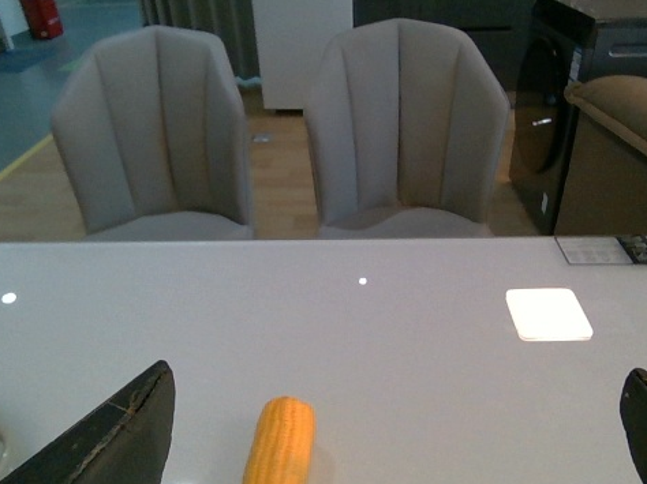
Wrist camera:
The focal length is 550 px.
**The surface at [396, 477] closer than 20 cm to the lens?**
No.

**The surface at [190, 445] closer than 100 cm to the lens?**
Yes.

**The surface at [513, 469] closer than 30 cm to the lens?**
No.

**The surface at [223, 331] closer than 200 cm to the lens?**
Yes.

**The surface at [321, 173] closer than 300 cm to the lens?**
Yes.

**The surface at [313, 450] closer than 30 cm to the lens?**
No.

